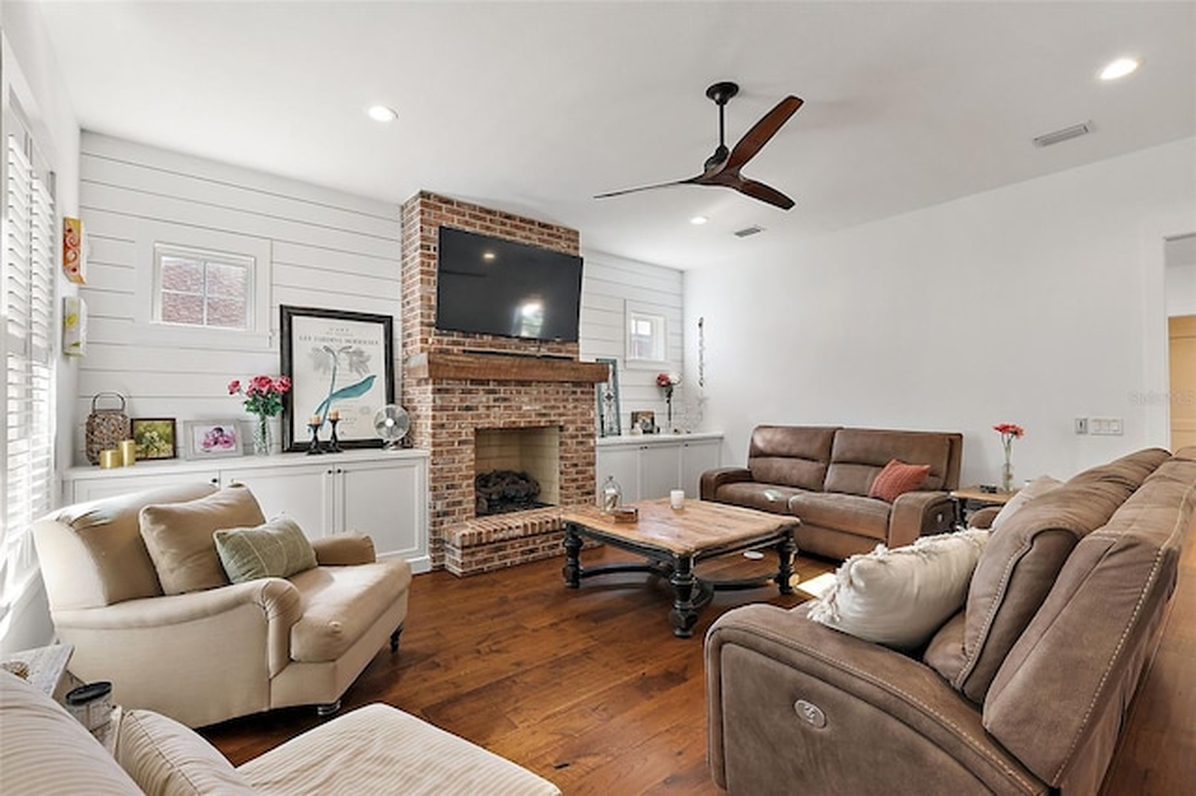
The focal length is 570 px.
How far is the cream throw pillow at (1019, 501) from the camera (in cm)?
205.4
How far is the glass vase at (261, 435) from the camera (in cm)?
365.0
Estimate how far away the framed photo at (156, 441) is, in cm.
334.8
